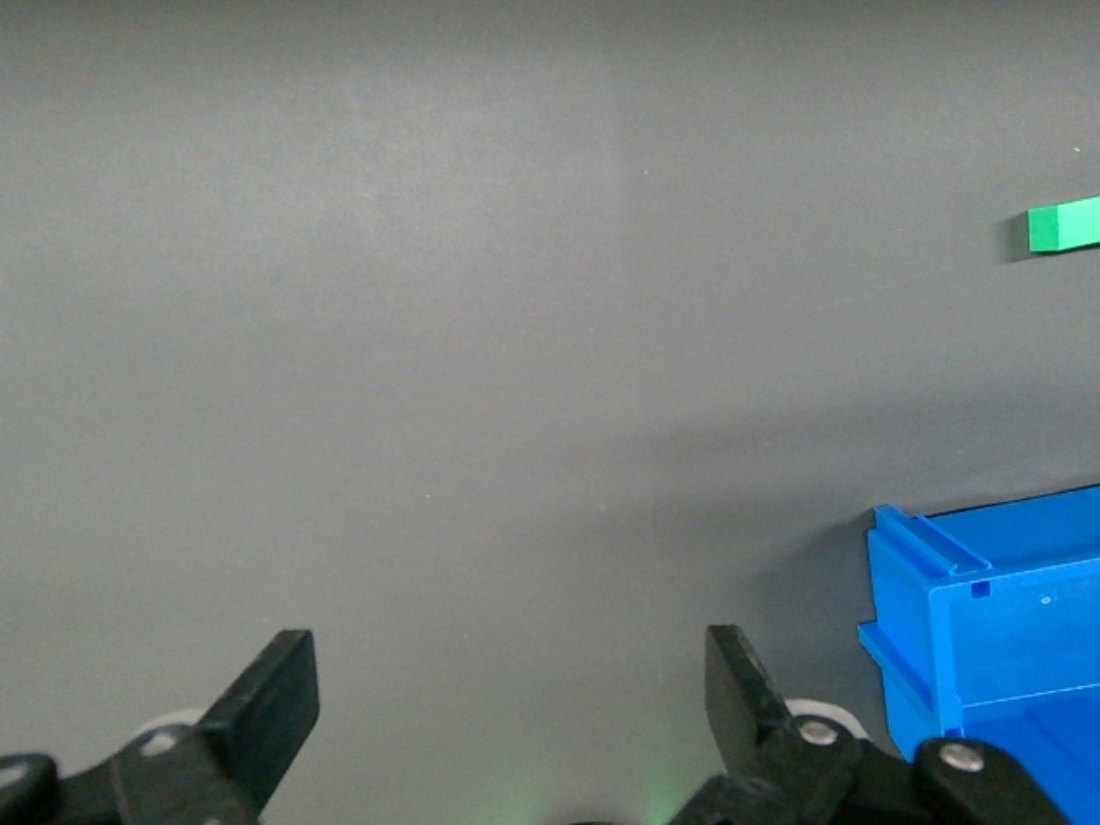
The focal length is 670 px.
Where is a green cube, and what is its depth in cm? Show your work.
Position in the image: (1059, 227)
Edge pixels: (1061, 203), (1069, 249)
Span in pixels = sqrt((1069 - 1061)**2 + (249 - 203)**2) = 47 px
Real span ~ 3.7 cm
Depth = focal length * real span / span in pixels = 670 * 3.7 / 47 = 52.7 cm
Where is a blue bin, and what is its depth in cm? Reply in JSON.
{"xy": [983, 636], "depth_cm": 62.2}
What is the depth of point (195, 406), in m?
0.59
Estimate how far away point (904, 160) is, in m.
0.54
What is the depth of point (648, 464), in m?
0.60
